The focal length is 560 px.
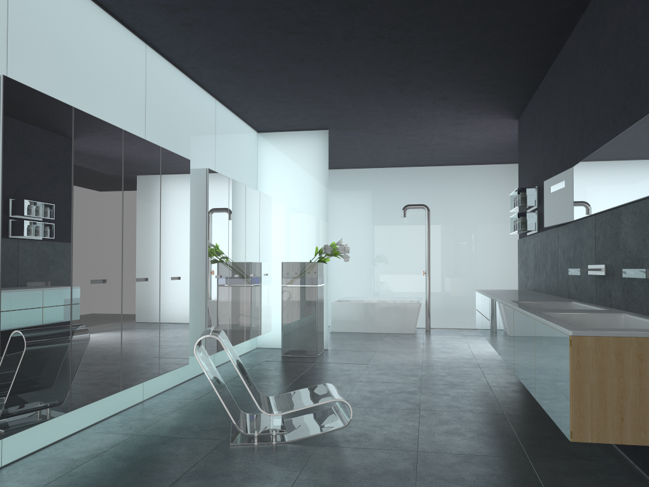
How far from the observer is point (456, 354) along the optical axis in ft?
30.0

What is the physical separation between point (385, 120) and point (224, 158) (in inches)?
106

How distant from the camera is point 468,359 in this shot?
8.57 m

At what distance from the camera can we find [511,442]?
450 centimetres

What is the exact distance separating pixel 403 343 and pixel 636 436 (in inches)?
304

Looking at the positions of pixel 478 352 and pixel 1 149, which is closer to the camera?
pixel 1 149

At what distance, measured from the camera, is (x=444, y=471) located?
3.87 m

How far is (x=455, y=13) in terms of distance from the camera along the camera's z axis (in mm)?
5276

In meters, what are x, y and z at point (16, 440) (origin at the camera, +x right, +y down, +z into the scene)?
(-2.23, 1.34, 4.07)

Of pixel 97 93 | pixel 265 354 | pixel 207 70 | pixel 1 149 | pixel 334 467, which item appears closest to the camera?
pixel 1 149

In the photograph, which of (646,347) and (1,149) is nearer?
(646,347)

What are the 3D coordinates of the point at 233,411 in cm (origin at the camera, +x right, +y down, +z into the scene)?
(-75, 128, 463)

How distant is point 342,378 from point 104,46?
4572 mm

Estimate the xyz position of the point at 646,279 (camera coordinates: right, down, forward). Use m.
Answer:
(2.13, 0.16, 3.72)

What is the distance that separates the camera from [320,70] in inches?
267

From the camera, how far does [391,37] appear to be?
5.81 m

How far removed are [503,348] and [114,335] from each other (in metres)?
3.49

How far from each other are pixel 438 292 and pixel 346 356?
4743 mm

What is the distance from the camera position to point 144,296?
5.12 meters

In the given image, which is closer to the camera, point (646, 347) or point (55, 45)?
point (646, 347)

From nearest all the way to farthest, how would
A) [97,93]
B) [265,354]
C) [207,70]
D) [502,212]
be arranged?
[97,93]
[207,70]
[265,354]
[502,212]

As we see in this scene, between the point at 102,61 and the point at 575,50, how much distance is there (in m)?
4.56

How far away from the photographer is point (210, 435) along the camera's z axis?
468 centimetres
